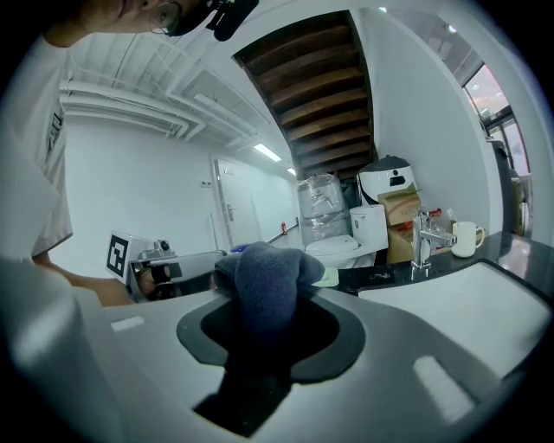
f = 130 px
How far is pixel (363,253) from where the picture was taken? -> Its depth is about 33.7 in.
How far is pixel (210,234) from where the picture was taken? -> Its depth is about 74.7 in.
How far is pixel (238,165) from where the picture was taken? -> Its depth is about 107.4 in.
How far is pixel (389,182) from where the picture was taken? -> Its depth is about 36.6 in.
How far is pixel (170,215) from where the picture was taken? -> Its depth is about 54.9 in.
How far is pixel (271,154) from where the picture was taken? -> Its depth is about 120.4 in.
